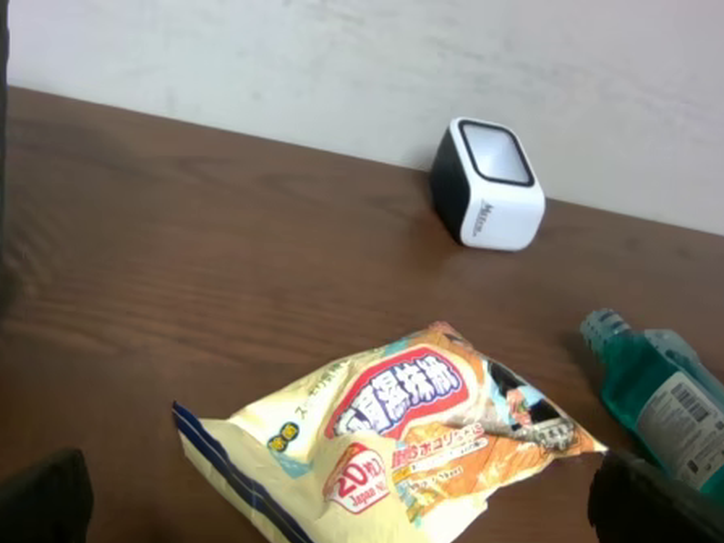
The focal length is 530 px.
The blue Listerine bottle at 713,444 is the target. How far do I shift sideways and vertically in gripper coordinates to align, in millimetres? The alignment correction needed for the blue Listerine bottle at 713,444 in the tool frame is 220 millimetres to the right and 141 millimetres down.
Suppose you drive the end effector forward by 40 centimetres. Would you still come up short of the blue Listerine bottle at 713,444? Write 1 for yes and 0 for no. 0
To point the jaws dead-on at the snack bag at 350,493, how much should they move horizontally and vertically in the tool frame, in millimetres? In the end effector's frame, pointing the fingers straight at the snack bag at 350,493 calls for a shift of 6 millimetres to the right and 106 millimetres down.
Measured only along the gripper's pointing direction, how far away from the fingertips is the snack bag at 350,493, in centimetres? Roughly 9.5 centimetres ahead of the tips.
